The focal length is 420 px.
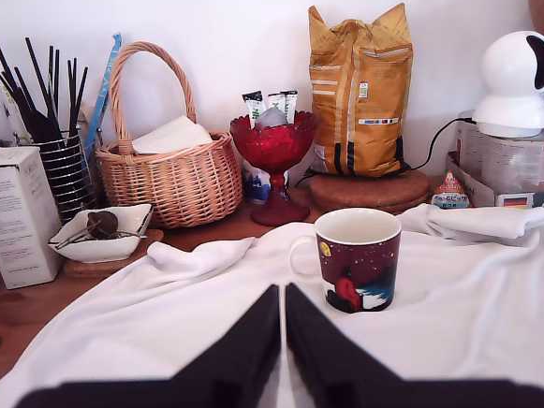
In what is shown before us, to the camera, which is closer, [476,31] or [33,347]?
[33,347]

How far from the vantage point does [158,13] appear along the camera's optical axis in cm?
68.1

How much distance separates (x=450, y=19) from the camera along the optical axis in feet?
2.218

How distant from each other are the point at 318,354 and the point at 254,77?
26.71 inches

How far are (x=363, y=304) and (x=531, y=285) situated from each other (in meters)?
0.167

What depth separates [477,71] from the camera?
2.317 feet

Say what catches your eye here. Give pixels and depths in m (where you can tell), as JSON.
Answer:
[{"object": "yellow bag", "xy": [360, 91], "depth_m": 0.620}, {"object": "wicker basket", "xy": [169, 175], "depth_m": 0.579}, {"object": "mug", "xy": [360, 260], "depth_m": 0.386}, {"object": "red footed glass bowl", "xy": [272, 153]}]

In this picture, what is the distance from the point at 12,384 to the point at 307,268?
296 mm

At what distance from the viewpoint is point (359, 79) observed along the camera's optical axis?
0.617 metres

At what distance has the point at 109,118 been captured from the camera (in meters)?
0.696

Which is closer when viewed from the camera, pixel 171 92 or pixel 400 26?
pixel 400 26

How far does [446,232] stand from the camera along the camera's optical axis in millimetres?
527

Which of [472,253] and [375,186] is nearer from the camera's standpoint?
[472,253]

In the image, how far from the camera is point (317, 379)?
0.261 ft

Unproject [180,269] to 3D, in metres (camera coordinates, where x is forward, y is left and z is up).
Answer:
(0.483, 0.105, -0.074)

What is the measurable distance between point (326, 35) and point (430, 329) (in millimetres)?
446

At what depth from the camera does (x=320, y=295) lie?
440 mm

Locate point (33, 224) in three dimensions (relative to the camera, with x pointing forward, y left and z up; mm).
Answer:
(478, 270, -23)
